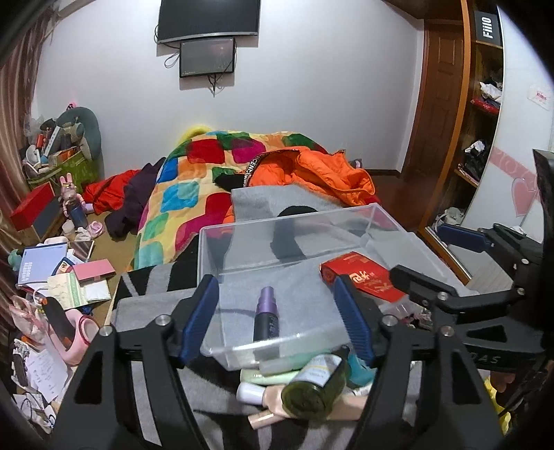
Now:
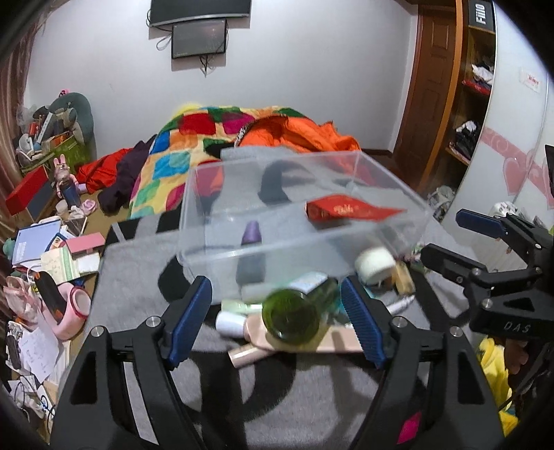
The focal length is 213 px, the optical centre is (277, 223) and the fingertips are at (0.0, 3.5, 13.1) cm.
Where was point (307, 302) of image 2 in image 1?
[322, 394]
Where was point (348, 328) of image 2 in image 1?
[357, 395]
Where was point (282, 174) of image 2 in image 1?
[295, 225]
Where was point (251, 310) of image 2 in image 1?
[269, 381]
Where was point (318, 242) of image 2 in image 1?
[334, 329]
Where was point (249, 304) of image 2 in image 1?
[266, 376]
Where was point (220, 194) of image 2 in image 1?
[232, 247]
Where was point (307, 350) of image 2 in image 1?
[319, 419]
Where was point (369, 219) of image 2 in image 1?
[384, 295]
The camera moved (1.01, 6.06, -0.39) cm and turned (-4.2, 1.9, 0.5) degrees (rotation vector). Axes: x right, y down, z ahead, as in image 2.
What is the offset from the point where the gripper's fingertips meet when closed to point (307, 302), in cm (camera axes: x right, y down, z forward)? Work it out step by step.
In image 1: (322, 394)
Lens distortion: too large to triangulate
Depth ≈ 12.1 cm
Right of the camera ≈ 1.8 cm
Down from the camera ≈ 4.8 cm
Offset = (right, down, depth) - fingertips = (1.8, 4.8, 12.1) - (0.0, 3.5, 13.1) = (1.8, 1.3, -1.0) cm
Between the fingers? yes
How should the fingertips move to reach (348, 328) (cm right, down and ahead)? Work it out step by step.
In image 1: (357, 395)
Lens distortion: too large to triangulate
Depth ≈ 15.1 cm
Right of the camera ≈ 5.7 cm
Down from the camera ≈ 8.5 cm
Offset = (right, down, depth) - fingertips = (5.7, 8.5, 15.1) - (0.0, 3.5, 13.1) = (5.7, 5.0, 2.0) cm
Between the fingers? no
